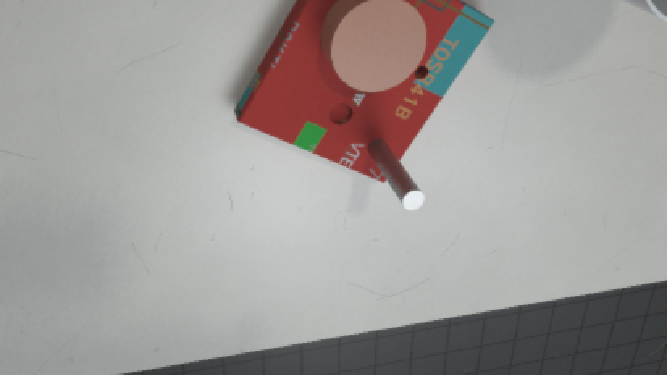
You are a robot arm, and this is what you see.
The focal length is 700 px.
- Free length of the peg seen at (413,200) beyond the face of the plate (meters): 0.04 m
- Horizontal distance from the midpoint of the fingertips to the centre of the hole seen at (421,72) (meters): 0.09 m
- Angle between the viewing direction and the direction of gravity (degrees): 36°
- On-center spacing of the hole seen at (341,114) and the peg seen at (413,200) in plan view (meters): 0.02 m
